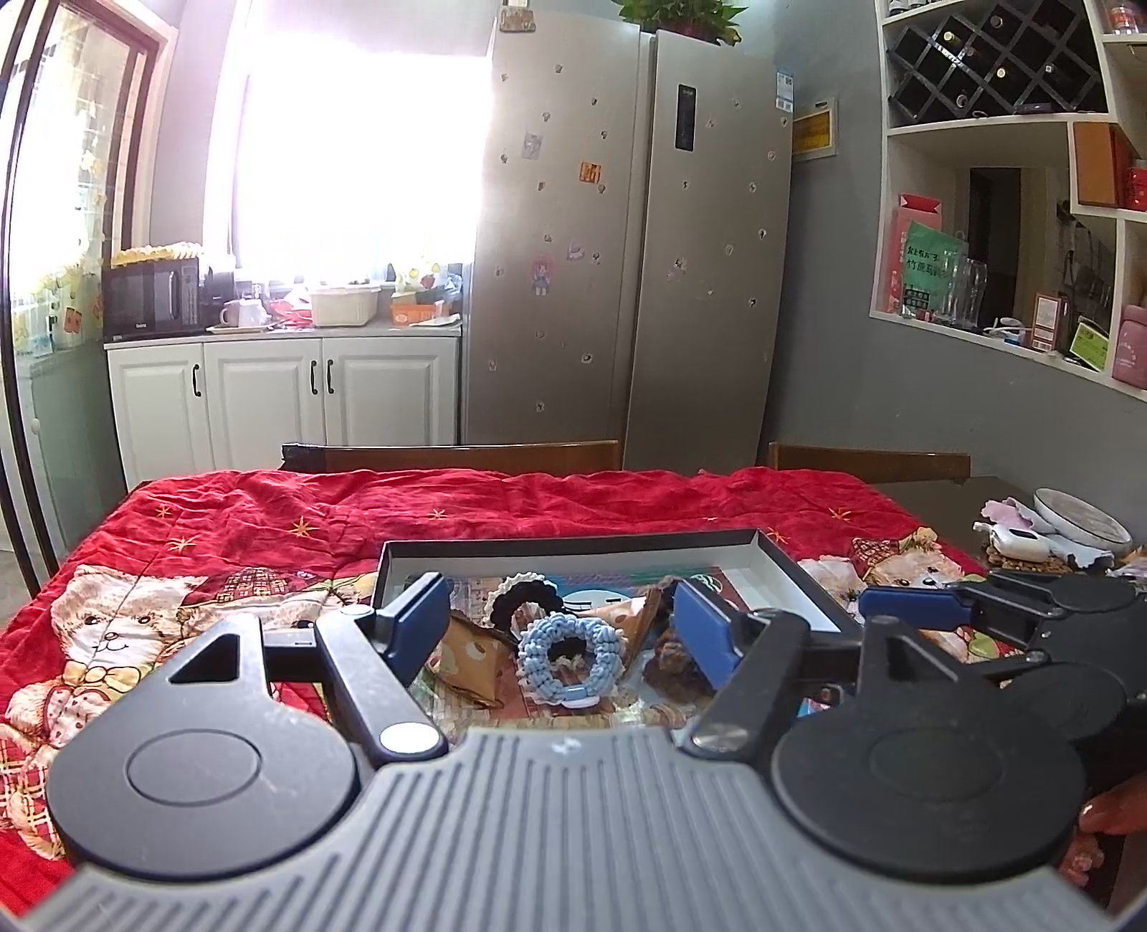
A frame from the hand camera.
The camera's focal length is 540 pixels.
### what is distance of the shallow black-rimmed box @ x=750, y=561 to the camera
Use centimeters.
45.0 cm

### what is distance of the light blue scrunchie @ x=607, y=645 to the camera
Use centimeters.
30.0 cm

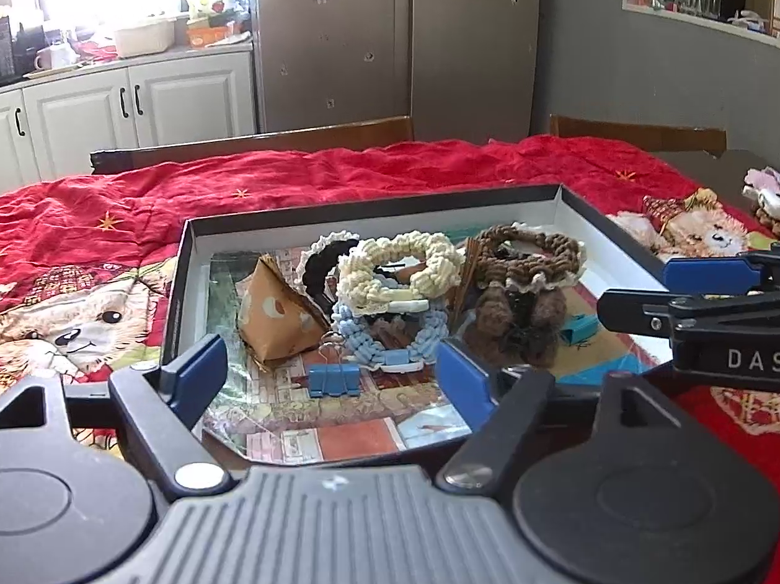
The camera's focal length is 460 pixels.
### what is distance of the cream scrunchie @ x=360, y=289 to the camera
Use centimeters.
24.2 cm

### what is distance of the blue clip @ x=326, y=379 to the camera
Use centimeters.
22.8 cm

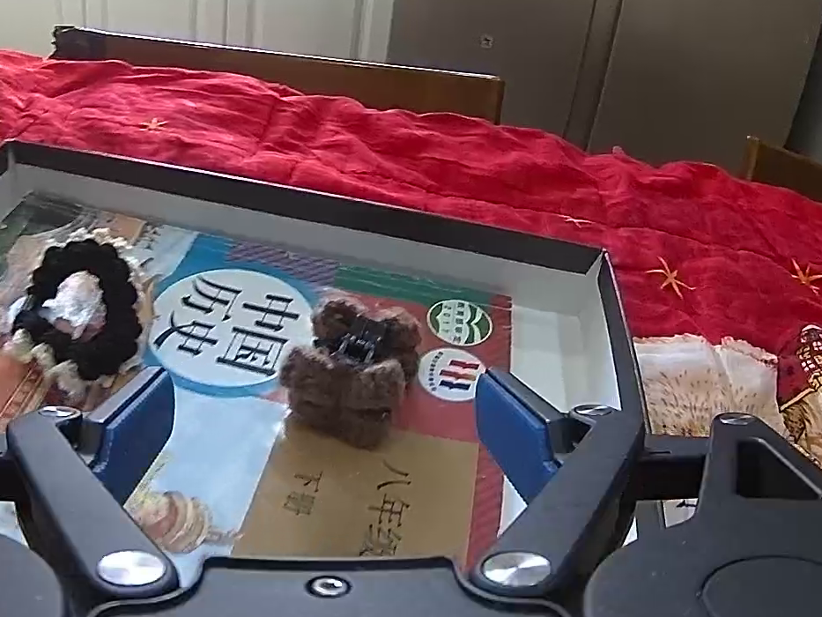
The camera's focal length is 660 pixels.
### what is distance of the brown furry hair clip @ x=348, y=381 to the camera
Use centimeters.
22.0 cm

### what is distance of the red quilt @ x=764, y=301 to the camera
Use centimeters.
31.9 cm

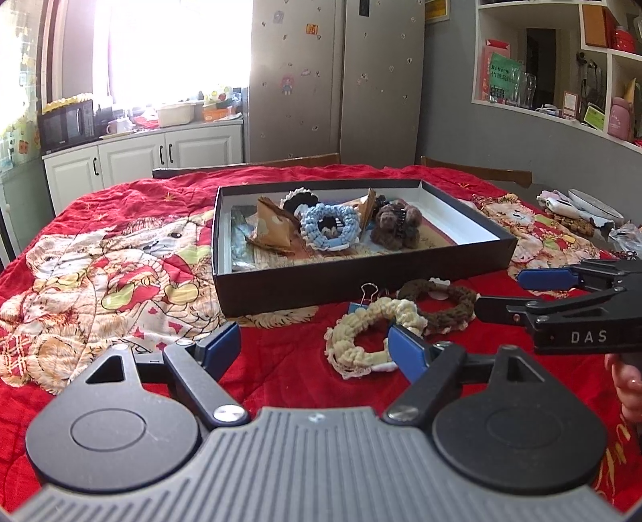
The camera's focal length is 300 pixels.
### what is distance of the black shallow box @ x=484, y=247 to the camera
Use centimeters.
27.2 cm

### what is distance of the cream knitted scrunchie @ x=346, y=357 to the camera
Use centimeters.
18.3 cm

